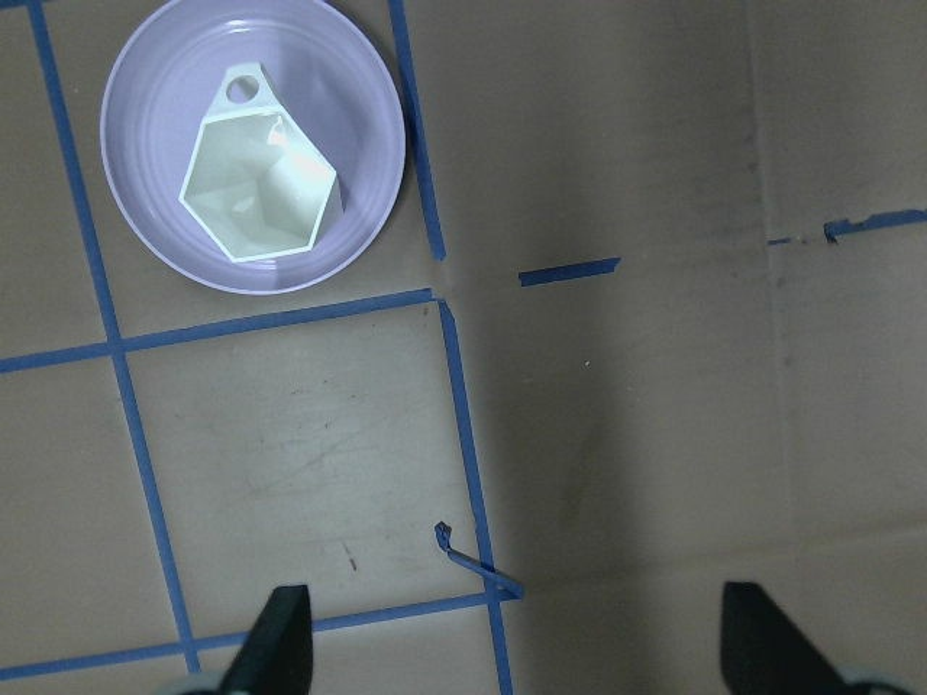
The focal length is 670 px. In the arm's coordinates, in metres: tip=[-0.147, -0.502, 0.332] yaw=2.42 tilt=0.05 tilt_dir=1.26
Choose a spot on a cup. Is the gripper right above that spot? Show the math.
Cup: at (262, 180)
Spot straight below the gripper: (474, 358)
Error right in the picture ~ -0.137 m
Error up in the picture ~ 0.126 m
Picture right, in the arm's axes = (cos(yaw), sin(yaw)) = (cos(2.42), sin(2.42)) = (-0.751, 0.661)
Picture up, in the arm's axes = (-sin(yaw), cos(yaw)) = (-0.661, -0.751)
Move = error right * picture right + error up * picture up = -0.137 * (-0.751, 0.661) + 0.126 * (-0.661, -0.751) = (0.020, -0.185) m
New position = tip + move = (-0.147, -0.502) + (0.020, -0.185) = (-0.127, -0.687) m
Distance to move = sqrt(0.020**2 + (-0.185)**2) = 0.186 m
Lined up (within 0.02 m)? 0.186 >= 0.02, so no
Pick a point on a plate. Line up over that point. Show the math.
Plate: at (362, 100)
Spot straight below the gripper: (474, 358)
Error right in the picture ~ -0.074 m
Error up in the picture ~ 0.181 m
Picture right, in the arm's axes = (cos(yaw), sin(yaw)) = (cos(2.42), sin(2.42)) = (-0.751, 0.661)
Picture up, in the arm's axes = (-sin(yaw), cos(yaw)) = (-0.661, -0.751)
Move = error right * picture right + error up * picture up = -0.074 * (-0.751, 0.661) + 0.181 * (-0.661, -0.751) = (-0.064, -0.185) m
New position = tip + move = (-0.147, -0.502) + (-0.064, -0.185) = (-0.211, -0.687) m
Distance to move = sqrt((-0.064)**2 + (-0.185)**2) = 0.196 m
Lined up already (within 0.02 m)? 0.196 >= 0.02, so no
